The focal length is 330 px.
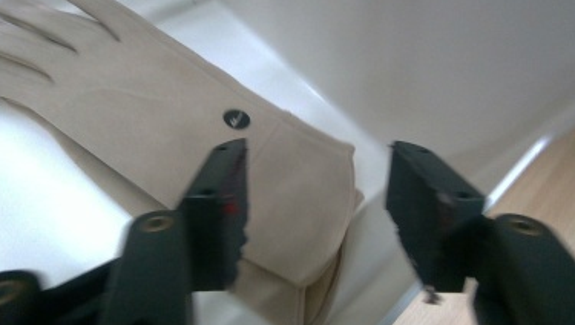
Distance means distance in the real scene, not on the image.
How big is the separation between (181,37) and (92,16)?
6.0cm

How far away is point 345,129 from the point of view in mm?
215

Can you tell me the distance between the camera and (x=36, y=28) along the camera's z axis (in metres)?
0.181

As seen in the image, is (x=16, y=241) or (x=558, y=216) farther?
(x=558, y=216)

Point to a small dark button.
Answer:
(236,118)

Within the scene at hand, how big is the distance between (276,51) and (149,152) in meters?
0.122

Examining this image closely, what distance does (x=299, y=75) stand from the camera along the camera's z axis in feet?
0.759

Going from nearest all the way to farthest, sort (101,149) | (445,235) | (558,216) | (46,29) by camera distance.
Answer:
(445,235), (101,149), (46,29), (558,216)

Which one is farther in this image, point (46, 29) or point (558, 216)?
point (558, 216)

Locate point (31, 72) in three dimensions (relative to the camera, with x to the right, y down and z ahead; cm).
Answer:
(-13.5, -4.7, 17.3)

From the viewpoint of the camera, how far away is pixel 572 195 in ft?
0.694

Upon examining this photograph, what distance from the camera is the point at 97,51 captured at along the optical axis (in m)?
0.179

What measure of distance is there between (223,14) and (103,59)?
0.106m

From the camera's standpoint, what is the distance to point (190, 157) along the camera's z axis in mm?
161

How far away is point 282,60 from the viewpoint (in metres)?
0.235

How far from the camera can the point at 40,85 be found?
0.170 metres

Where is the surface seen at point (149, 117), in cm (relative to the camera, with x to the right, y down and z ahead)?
(-6.9, -2.3, 16.6)

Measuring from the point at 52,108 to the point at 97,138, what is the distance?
0.030 meters
